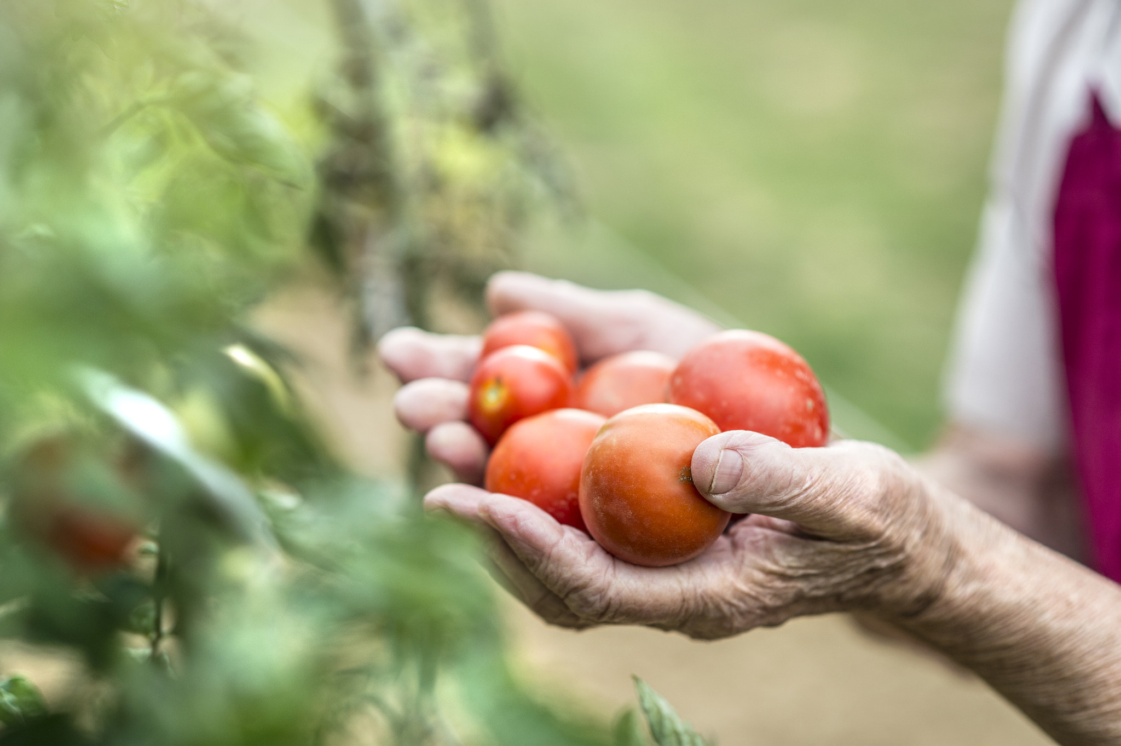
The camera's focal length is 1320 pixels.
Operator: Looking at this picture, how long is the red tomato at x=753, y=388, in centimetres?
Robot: 5.6 centimetres
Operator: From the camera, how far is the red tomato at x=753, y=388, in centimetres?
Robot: 46.4 centimetres
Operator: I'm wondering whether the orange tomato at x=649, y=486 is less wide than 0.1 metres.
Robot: Yep
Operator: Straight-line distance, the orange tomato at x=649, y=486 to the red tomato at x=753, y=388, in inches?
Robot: 2.5 inches
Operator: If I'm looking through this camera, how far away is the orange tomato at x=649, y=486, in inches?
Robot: 16.7 inches
